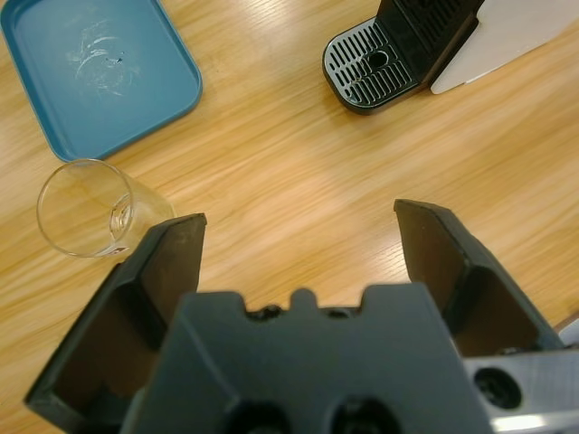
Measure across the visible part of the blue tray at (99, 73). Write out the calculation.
Physical size: about 17.3 cm
Edges: (25, 93), (172, 26)
Apparent size = sqrt((172 - 25)^2 + (93 - 26)^2) = 162 px
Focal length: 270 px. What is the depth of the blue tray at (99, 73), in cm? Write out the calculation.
Depth = focal length * physical size / apparent size = 270 * 17.3 / 162 = 28.8 cm
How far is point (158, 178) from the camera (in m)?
0.276
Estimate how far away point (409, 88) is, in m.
0.261
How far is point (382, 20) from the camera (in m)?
0.260
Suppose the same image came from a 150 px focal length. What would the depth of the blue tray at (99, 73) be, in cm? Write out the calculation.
Depth = focal length * physical size / apparent size = 150 * 17.3 / 162 = 16.0 cm
